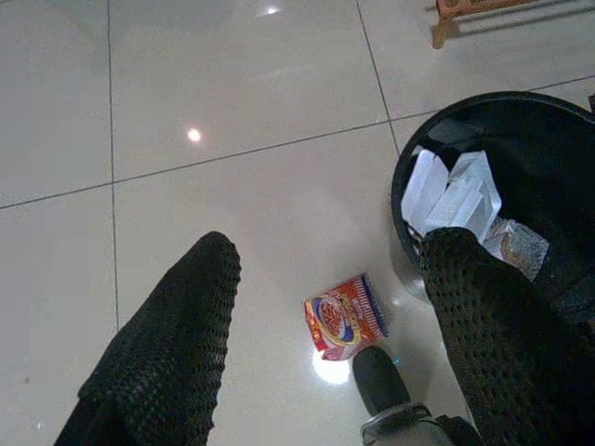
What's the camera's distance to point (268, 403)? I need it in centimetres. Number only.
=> 60.9
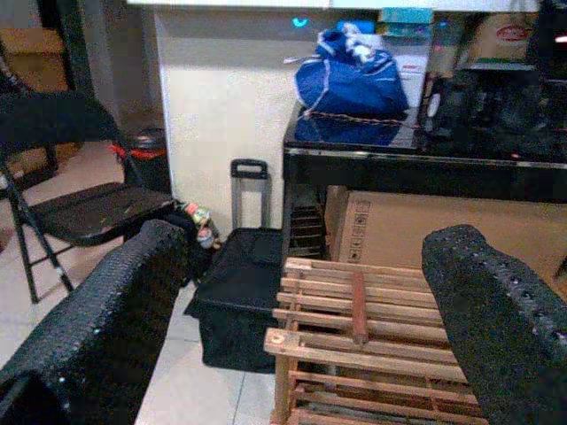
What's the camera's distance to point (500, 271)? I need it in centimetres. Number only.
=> 7.4
